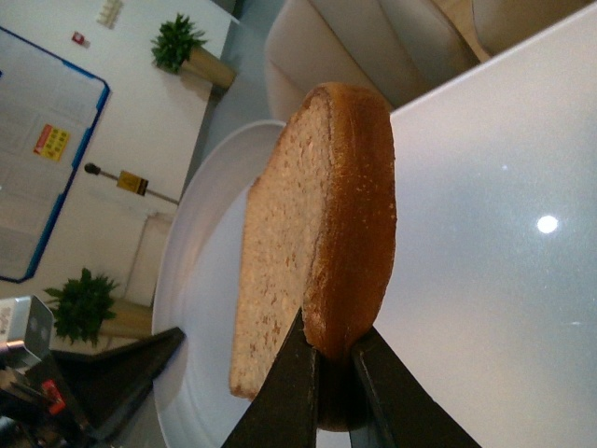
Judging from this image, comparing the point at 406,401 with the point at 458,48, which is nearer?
the point at 406,401

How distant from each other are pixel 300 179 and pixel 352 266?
49 millimetres

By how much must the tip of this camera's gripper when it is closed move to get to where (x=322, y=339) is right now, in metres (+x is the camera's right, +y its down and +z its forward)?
(-0.003, 0.001, -0.022)

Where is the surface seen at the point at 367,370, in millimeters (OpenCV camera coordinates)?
(14, 28, 74)

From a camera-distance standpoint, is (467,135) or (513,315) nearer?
(513,315)

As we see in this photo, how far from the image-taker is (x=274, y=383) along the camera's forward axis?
0.225 feet

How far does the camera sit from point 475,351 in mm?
406

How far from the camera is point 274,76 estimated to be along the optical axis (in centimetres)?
85.9

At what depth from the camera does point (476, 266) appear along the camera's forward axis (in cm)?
43.7

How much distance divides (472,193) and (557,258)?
13.2 centimetres

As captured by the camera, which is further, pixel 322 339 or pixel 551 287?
pixel 551 287

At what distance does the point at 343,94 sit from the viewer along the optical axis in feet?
0.324

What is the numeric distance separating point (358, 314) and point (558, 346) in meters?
0.367

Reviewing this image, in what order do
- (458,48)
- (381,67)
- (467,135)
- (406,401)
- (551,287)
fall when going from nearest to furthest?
(406,401), (551,287), (467,135), (458,48), (381,67)

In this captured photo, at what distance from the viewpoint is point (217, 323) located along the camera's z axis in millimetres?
252

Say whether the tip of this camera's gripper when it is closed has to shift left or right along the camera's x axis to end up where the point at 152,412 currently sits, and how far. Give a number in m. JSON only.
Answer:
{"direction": "left", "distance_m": 0.103}

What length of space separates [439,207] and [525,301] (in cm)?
16.8

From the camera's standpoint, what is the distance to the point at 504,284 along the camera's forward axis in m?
0.406

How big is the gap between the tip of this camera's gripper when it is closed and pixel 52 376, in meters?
0.202

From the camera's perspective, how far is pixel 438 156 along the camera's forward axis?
1.767 feet

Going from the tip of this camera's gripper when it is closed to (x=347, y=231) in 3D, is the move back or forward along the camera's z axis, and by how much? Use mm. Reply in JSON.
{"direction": "back", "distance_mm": 18}

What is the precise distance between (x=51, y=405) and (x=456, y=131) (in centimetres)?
54.3

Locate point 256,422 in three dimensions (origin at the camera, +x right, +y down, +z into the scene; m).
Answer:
(-0.007, 0.032, 0.060)

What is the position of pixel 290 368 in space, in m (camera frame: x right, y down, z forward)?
(-0.002, 0.027, 0.072)

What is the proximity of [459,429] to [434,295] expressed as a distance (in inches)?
17.14

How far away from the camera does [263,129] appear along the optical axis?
0.769 ft

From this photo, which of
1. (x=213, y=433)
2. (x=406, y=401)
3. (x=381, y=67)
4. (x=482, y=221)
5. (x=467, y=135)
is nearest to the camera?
(x=406, y=401)
